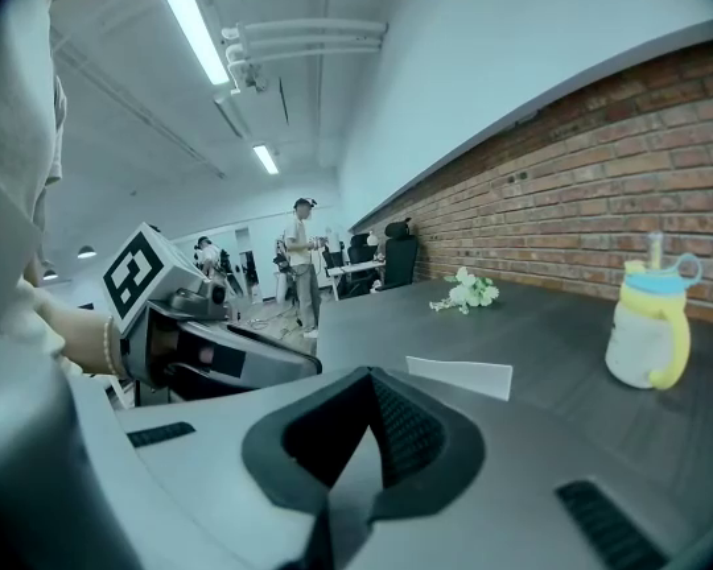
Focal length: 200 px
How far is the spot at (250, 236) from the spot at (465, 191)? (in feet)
15.6
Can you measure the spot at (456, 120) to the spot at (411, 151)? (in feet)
1.7
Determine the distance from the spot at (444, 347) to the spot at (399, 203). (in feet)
5.9
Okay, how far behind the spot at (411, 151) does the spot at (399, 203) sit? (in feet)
2.3
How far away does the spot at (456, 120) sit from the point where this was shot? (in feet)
2.4
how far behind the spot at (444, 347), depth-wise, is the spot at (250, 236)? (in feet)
13.3
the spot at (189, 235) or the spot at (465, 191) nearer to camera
spot at (465, 191)
